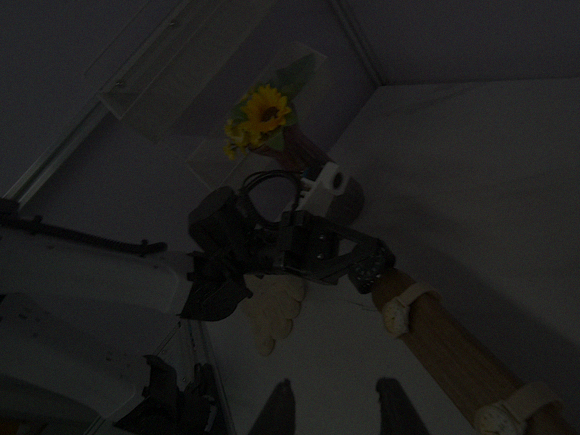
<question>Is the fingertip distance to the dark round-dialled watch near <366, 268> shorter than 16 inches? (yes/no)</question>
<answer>Yes.</answer>
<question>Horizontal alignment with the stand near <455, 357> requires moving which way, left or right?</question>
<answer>right</answer>
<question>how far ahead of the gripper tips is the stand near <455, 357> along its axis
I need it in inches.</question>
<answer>4.6</answer>
